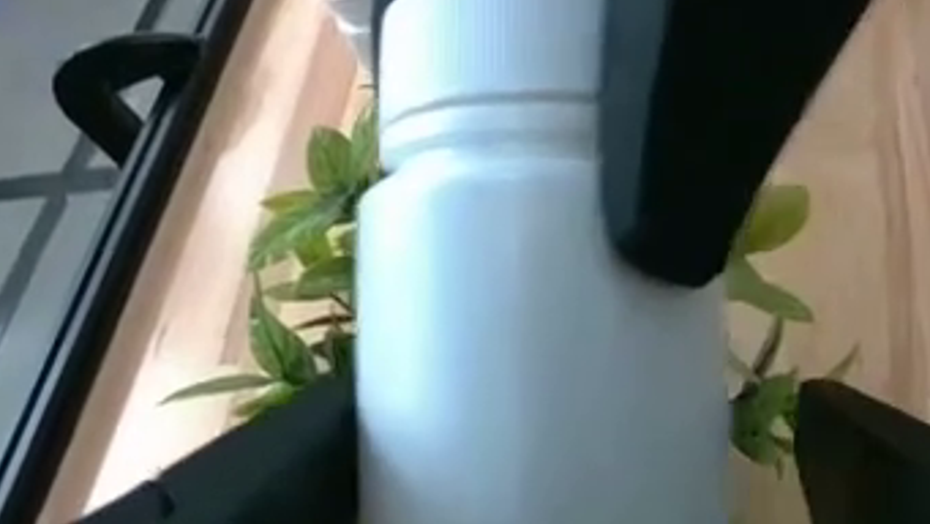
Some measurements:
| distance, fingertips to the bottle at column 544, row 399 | 2.9 centimeters |
